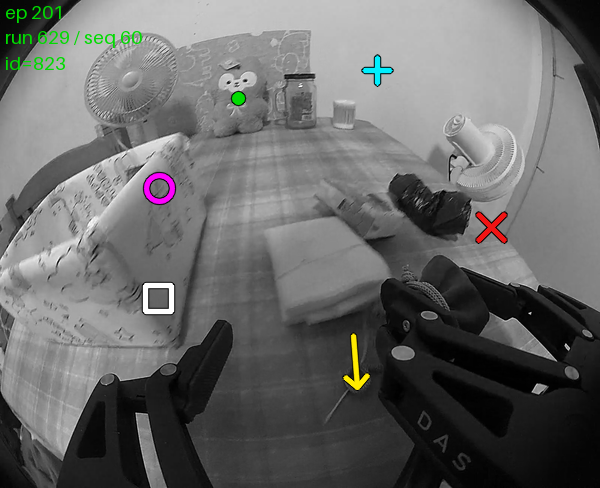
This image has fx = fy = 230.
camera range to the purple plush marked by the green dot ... 41.8 centimeters
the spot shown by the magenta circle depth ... 12.1 centimeters
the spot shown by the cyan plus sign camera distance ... 46.5 centimeters
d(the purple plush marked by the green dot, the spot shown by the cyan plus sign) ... 40.6 centimeters
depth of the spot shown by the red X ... 22.2 centimeters
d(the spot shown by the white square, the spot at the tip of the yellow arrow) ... 12.6 centimeters
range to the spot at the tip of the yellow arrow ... 11.8 centimeters
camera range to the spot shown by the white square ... 11.3 centimeters
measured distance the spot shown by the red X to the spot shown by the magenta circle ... 35.1 centimeters
